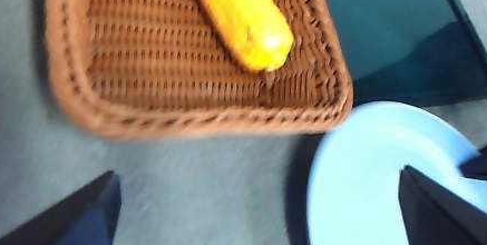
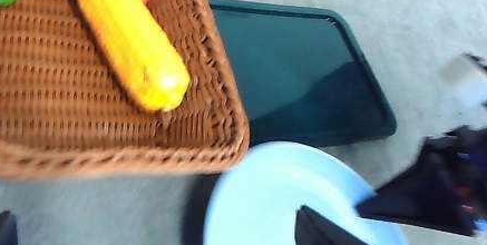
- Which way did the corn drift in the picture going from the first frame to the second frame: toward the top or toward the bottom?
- Toward the bottom
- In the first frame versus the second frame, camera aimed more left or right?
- Left
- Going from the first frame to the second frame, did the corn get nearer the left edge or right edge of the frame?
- Left edge
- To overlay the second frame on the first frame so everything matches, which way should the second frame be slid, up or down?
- Up
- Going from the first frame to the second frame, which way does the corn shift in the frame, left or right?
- Left
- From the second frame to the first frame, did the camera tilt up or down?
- Down
